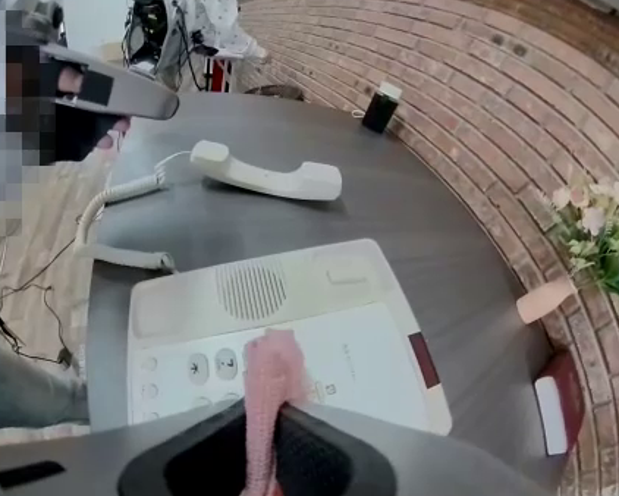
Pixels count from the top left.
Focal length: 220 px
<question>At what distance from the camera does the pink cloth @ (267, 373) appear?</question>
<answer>roughly 8.4 cm</answer>
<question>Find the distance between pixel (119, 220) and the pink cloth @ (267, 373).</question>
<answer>roughly 24.4 cm</answer>
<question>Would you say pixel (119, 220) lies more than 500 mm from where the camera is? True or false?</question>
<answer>false</answer>
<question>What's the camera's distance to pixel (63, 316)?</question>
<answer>roughly 57.2 cm</answer>
